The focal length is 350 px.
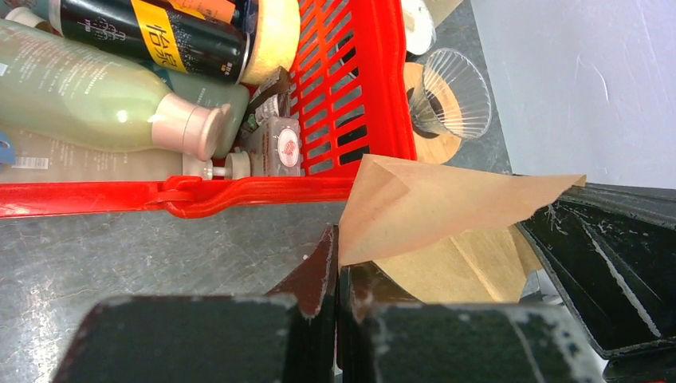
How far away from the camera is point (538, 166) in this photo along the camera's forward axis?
2.247ft

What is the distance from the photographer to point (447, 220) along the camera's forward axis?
128 mm

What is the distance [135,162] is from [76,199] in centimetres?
17.6

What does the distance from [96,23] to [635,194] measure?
1.191ft

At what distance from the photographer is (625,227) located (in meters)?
0.13

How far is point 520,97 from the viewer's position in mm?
708

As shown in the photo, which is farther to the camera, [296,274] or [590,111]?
[590,111]

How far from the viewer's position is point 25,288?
0.992 feet

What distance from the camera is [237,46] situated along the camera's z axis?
0.32 meters

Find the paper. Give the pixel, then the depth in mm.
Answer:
(446, 211), 130 mm

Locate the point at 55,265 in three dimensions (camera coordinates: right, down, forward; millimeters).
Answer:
(-266, 68, 315)

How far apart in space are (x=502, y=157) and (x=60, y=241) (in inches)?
27.15

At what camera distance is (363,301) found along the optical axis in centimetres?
7.3

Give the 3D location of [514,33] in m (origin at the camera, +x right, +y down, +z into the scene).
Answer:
(0.353, -0.327, 0.705)

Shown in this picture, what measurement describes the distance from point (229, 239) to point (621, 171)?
24.65 inches

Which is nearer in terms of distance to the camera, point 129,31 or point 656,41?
point 129,31

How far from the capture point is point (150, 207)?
0.16 m

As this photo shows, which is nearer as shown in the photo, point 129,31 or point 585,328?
point 585,328
